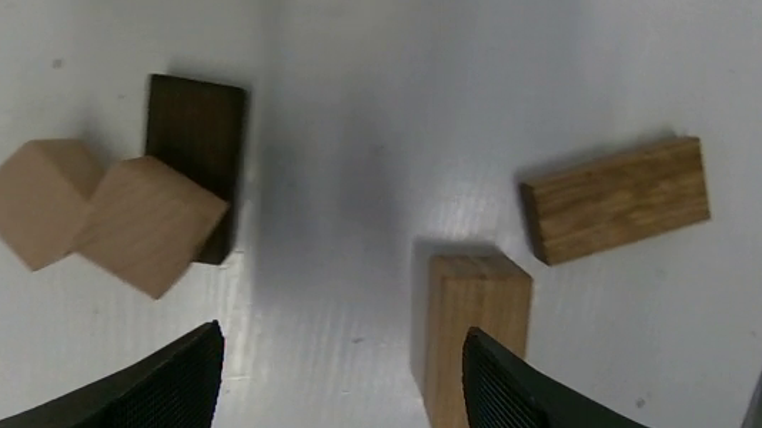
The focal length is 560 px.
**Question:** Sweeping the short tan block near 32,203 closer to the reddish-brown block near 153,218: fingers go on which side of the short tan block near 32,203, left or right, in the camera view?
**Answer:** left

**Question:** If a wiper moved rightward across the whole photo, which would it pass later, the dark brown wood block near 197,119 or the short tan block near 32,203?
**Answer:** the dark brown wood block

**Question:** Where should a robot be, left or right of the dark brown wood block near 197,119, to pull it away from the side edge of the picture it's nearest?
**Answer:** right

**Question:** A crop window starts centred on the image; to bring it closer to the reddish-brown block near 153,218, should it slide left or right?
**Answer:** left

